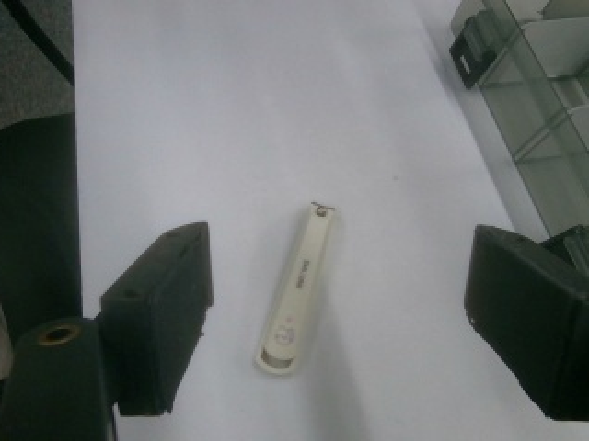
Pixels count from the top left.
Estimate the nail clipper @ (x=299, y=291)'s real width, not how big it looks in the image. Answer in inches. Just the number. 0.5
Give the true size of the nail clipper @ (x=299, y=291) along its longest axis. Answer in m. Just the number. 0.069
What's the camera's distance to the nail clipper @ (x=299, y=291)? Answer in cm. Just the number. 15.7
